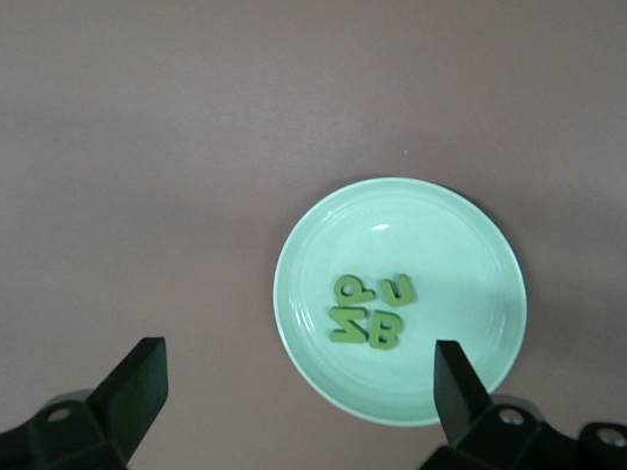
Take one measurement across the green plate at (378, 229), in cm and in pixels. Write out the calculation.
Physical size ≈ 19.8 cm
Opposite edges: (293, 360), (503, 239)
Size in the image = √((503 - 293)² + (360 - 239)²) = 242 px
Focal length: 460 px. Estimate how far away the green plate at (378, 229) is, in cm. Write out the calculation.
Depth = focal length × physical size / size in the image = 460 × 19.8 / 242 = 37.6 cm
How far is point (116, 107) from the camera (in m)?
0.438
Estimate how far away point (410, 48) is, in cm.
37.3
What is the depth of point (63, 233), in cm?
45.8
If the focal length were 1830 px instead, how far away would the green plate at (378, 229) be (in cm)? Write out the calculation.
Depth = focal length × physical size / size in the image = 1830 × 19.8 / 242 = 149.7 cm
